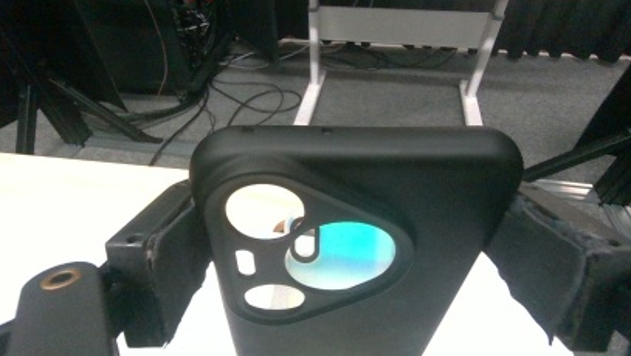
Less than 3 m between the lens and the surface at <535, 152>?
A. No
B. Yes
B.
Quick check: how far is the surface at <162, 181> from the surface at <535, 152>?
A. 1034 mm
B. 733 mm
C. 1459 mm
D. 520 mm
C.
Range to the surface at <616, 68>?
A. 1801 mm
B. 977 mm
A.
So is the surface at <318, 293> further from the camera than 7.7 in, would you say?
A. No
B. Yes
A.
